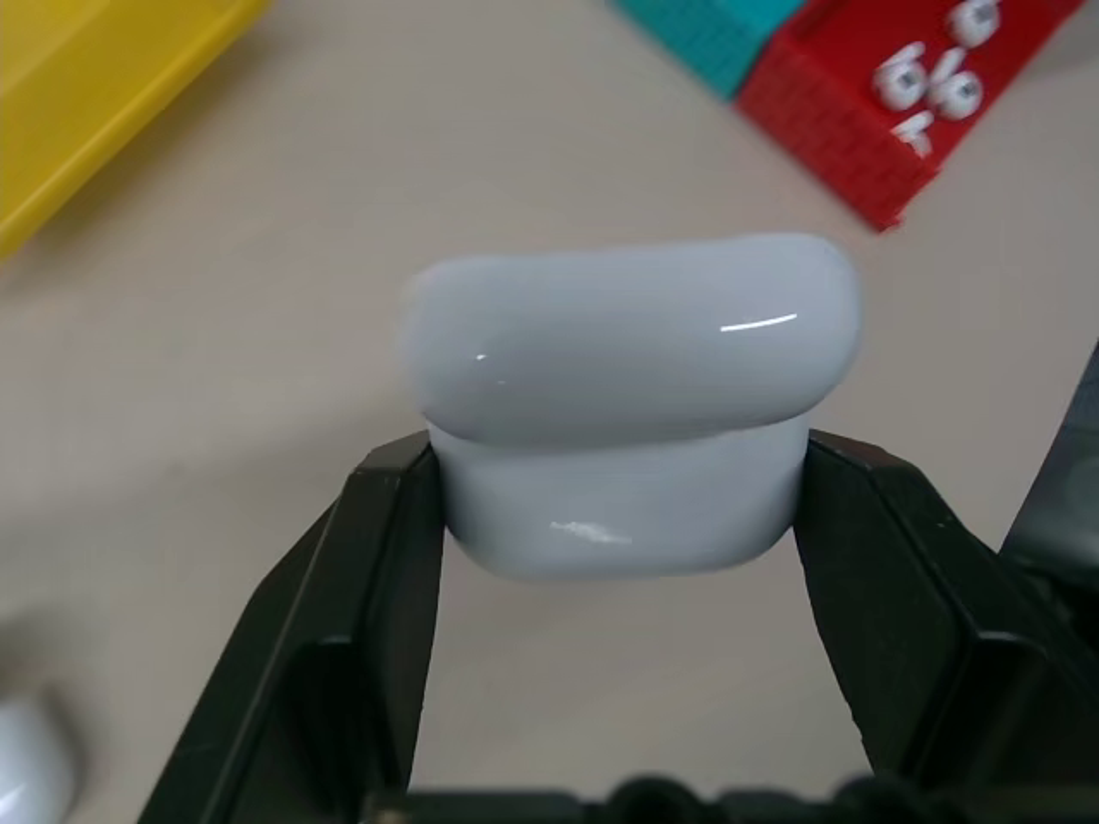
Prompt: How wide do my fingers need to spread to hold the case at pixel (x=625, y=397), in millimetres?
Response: Something like 45 millimetres.

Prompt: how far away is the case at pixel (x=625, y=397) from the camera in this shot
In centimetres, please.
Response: About 7.4 centimetres from the camera.

